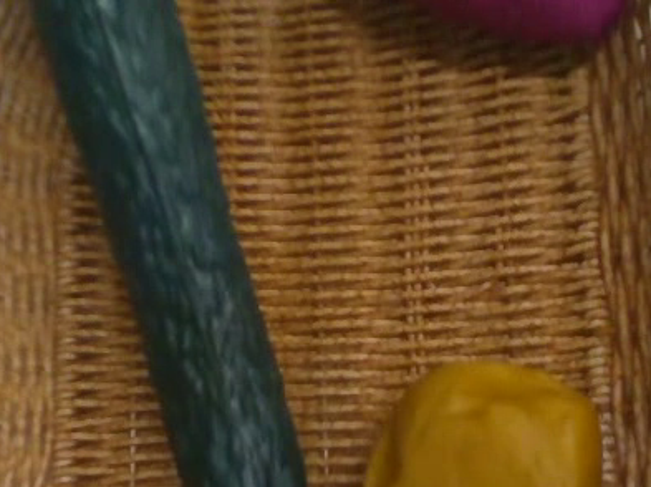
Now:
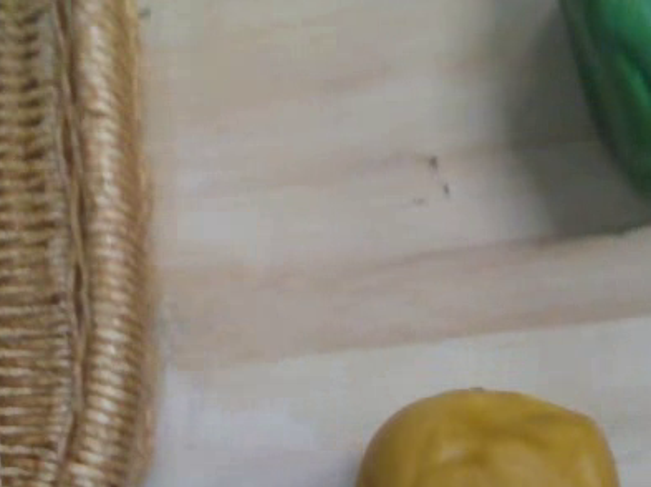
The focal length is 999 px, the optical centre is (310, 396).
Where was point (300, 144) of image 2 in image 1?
out of view
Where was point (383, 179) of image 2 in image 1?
out of view
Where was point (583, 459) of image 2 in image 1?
moved
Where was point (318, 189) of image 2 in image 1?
out of view
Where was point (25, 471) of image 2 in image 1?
out of view
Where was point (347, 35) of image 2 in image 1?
out of view
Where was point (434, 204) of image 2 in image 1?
out of view
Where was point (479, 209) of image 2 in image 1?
out of view
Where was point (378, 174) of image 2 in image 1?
out of view
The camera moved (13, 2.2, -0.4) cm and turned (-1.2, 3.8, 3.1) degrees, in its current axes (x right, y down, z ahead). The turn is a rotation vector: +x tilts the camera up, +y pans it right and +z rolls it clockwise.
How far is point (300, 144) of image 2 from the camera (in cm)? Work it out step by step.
Match in image 1: out of view, so can't triangulate
Depth ≈ 27.6 cm
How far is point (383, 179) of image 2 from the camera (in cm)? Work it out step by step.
Match in image 1: out of view, so can't triangulate
Depth ≈ 26.9 cm
